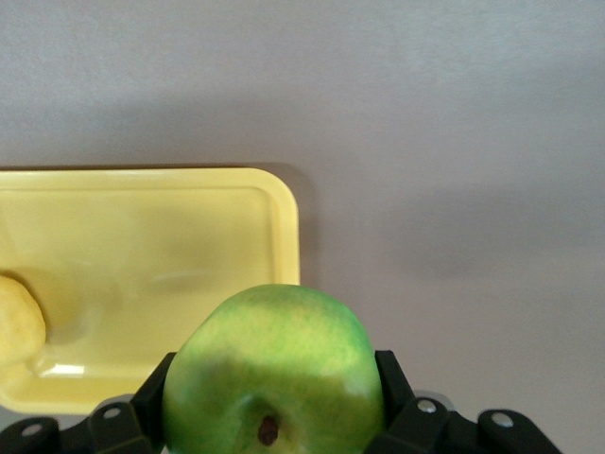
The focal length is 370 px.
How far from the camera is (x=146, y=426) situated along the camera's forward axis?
0.372ft

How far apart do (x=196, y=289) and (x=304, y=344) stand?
0.836 feet

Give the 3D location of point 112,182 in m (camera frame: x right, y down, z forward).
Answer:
(-0.156, -0.037, 0.294)

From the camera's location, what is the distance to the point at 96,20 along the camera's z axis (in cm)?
26.9

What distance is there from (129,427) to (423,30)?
288 millimetres

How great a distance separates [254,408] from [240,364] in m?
0.015

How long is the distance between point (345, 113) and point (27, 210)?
0.967 ft

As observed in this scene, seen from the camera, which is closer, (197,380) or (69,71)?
(197,380)

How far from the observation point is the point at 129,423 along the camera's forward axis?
10.2 cm

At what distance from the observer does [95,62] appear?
0.280 metres

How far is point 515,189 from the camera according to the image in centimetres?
30.2

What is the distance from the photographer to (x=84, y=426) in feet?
0.344

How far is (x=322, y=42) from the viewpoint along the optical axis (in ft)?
0.878

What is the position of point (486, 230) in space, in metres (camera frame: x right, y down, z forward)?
(0.158, 0.002, 0.317)

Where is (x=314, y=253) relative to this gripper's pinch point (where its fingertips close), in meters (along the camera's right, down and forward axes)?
(0.019, -0.037, 0.170)

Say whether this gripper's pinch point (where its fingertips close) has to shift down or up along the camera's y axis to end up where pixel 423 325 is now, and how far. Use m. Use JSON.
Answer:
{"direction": "down", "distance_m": 0.036}

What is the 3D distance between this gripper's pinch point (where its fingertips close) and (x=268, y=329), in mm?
50

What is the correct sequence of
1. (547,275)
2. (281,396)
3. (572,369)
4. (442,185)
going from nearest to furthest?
(281,396) → (442,185) → (547,275) → (572,369)

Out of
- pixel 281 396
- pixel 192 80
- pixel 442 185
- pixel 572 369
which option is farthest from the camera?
pixel 572 369

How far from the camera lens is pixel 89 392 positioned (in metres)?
0.390

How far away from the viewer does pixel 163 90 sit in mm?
285

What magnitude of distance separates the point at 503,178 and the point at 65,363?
0.475 meters

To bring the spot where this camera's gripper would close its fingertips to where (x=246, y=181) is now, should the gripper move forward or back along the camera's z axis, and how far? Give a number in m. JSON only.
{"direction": "forward", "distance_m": 0.116}

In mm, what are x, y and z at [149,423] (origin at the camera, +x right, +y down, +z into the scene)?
(-49, 62, 115)

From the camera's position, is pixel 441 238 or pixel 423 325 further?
pixel 423 325

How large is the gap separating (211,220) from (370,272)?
0.151 m

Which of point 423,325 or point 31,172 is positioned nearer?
point 31,172
